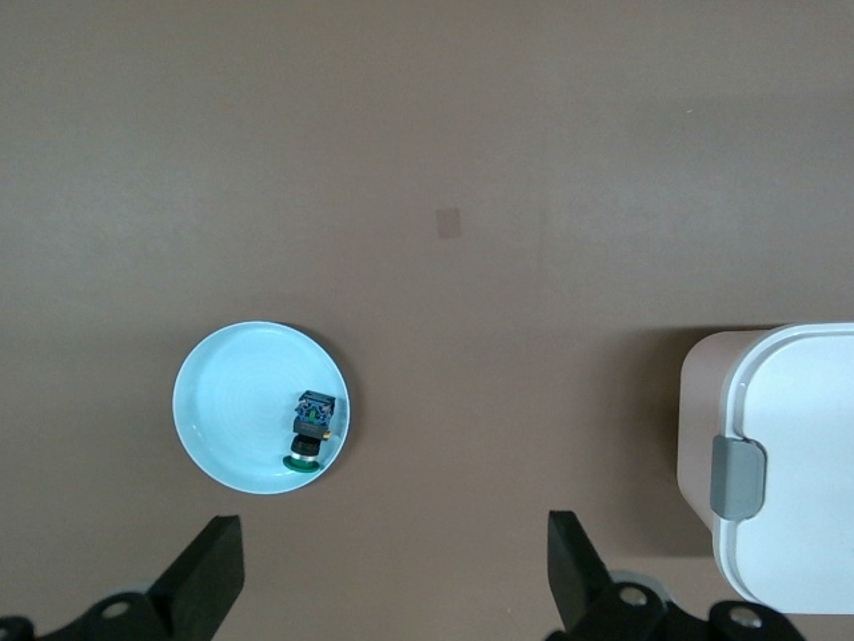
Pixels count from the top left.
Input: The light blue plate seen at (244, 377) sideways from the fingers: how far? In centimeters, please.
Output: It's 18.8 centimeters left.
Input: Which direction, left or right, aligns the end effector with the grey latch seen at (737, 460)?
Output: Right for the grey latch seen at (737, 460).
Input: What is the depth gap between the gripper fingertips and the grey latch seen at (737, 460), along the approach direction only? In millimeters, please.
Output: Looks like 225 millimeters.
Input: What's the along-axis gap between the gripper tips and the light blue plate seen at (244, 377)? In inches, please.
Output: 15.0 inches ahead.
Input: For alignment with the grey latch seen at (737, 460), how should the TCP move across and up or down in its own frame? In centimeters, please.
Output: Go 24.4 centimeters right and 6.0 centimeters down.
